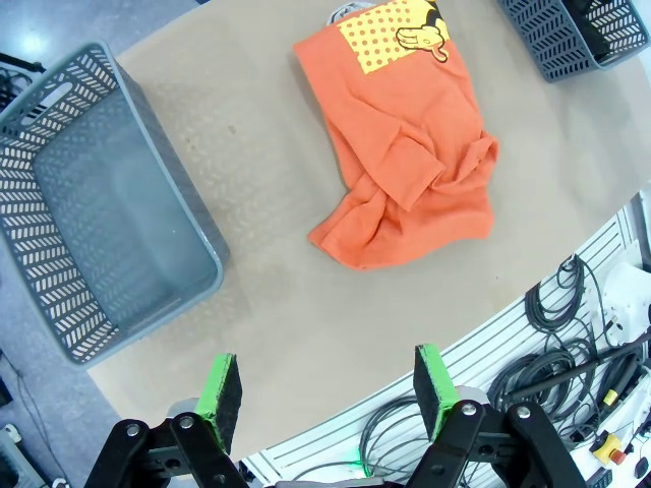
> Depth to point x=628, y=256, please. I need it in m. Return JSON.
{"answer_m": 0.702}
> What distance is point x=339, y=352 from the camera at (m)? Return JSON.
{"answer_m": 0.486}
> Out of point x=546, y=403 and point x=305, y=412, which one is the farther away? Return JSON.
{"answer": "point x=546, y=403"}
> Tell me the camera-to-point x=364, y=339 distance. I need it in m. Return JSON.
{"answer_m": 0.488}
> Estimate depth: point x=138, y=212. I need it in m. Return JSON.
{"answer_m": 0.431}
